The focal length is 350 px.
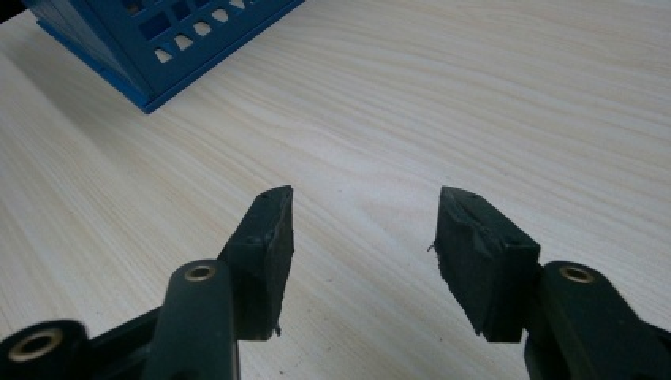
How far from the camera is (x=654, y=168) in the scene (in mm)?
170

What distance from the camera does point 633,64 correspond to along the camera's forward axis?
0.211m

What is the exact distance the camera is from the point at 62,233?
207mm

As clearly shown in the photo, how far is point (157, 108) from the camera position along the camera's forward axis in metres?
0.261

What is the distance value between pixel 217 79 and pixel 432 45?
0.166 m

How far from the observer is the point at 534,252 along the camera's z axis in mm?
67

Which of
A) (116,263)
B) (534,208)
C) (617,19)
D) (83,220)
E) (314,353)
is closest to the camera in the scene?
(314,353)

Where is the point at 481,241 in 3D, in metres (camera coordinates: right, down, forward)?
(0.031, 0.011, 0.074)

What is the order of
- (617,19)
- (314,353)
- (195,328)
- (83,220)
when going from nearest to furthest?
(195,328) → (314,353) → (83,220) → (617,19)

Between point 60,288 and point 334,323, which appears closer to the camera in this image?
point 334,323

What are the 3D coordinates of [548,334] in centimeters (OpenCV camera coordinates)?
(4.0, 2.7, 6.4)

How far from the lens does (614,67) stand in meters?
0.211

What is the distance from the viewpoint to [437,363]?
0.139 metres

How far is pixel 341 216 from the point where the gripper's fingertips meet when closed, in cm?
7.2

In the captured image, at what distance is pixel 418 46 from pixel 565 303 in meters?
0.232

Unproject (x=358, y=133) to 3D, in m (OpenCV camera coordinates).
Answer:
(0.015, -0.035, 0.214)

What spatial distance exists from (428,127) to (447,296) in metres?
0.102

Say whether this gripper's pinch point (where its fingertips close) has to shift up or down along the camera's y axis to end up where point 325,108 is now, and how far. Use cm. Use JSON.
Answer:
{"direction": "up", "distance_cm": 6.1}

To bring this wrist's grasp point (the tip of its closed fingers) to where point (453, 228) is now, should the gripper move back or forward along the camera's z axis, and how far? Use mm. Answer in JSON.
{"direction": "back", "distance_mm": 28}

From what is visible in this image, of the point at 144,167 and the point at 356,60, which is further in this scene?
the point at 356,60

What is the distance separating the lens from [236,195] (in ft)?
0.664

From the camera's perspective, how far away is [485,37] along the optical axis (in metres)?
0.247

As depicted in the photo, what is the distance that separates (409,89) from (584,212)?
124 millimetres

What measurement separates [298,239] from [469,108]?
0.430ft

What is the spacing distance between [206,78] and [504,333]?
10.61 inches

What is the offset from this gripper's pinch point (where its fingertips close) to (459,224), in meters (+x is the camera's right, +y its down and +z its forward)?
(0.021, 0.002, -0.031)

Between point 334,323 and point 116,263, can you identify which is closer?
point 334,323
